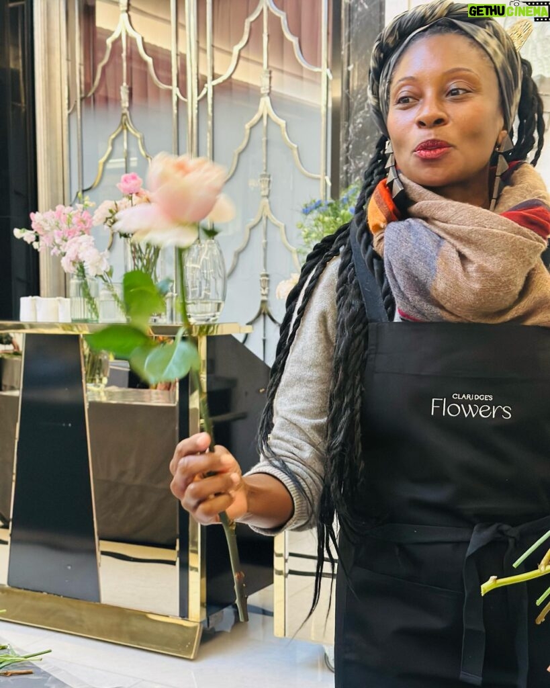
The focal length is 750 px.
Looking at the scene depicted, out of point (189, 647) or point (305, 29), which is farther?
point (305, 29)

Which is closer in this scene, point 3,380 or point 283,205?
point 3,380

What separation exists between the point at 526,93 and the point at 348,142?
2171 millimetres

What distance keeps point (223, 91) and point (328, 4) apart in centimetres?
65

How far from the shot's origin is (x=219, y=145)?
3.71m

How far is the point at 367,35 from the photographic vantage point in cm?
304

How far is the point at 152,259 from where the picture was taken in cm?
262

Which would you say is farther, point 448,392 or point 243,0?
point 243,0

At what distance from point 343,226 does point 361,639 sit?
57 cm

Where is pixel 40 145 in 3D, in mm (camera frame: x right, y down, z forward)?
(-1266, -1072, 4059)

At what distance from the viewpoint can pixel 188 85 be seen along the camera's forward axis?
3732 millimetres

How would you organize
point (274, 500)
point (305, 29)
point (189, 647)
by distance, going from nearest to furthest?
point (274, 500) → point (189, 647) → point (305, 29)

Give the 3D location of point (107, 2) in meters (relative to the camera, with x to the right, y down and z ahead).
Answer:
(-0.87, -1.78, 3.92)

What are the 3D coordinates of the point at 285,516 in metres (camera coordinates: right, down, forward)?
(0.01, 0.21, 0.89)

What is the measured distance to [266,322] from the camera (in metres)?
3.62

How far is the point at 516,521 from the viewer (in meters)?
0.89

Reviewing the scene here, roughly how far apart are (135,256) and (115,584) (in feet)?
3.69

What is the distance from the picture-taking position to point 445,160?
94 centimetres

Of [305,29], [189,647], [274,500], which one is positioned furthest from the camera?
[305,29]

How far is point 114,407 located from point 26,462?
1.38 feet

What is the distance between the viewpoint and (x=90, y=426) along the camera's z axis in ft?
8.34

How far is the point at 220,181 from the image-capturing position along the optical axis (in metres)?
0.46

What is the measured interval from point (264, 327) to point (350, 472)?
270 cm
